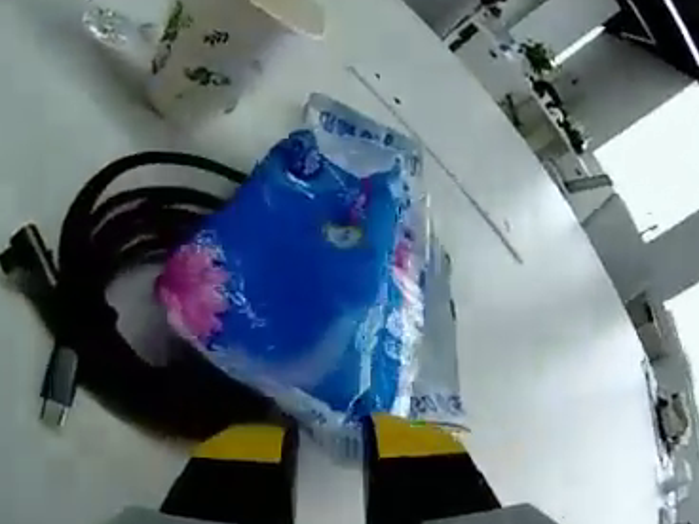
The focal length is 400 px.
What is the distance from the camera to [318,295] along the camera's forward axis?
0.127 meters

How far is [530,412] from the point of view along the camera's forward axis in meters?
0.306

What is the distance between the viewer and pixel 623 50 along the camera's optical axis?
4.206 metres

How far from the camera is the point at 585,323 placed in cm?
57.4

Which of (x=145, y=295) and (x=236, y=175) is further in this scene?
(x=236, y=175)

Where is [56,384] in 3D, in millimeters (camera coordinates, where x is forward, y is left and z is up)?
(92, 87, -38)

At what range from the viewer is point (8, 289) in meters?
0.097

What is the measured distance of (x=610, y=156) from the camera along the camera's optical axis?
3481 mm

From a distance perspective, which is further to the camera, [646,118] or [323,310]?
[646,118]

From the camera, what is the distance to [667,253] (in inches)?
89.94

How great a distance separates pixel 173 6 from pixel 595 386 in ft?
2.074

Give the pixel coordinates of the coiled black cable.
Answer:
(101, 304)

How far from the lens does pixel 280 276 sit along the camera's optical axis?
0.127m

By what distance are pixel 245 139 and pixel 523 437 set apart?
0.976 ft

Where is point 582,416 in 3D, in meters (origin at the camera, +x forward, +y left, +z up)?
(0.401, -0.282, -0.190)

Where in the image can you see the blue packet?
[291,287]

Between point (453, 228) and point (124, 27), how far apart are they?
29.4cm

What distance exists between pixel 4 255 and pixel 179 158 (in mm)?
77

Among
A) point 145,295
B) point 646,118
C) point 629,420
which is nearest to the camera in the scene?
point 145,295
